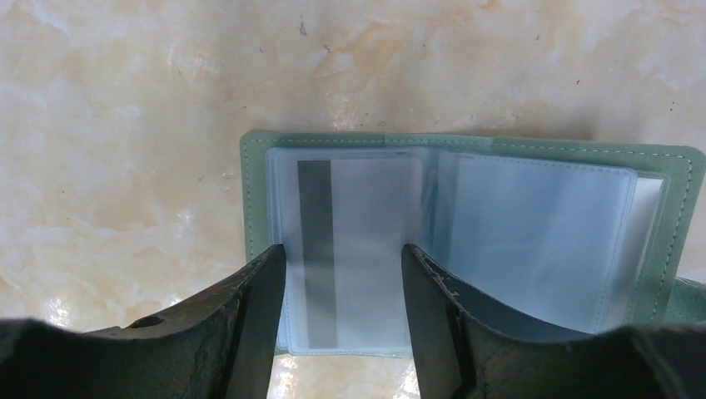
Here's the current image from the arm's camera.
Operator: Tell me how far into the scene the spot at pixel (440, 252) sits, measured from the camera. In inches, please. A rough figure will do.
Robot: 6 in
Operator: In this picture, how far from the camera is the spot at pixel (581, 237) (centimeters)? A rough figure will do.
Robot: 13 cm
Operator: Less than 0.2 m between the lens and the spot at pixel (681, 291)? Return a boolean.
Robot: true
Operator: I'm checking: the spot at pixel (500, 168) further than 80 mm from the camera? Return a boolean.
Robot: true
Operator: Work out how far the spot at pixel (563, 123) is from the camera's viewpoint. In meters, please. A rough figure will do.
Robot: 0.14 m
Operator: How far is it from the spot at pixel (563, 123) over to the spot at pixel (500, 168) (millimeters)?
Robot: 34 mm
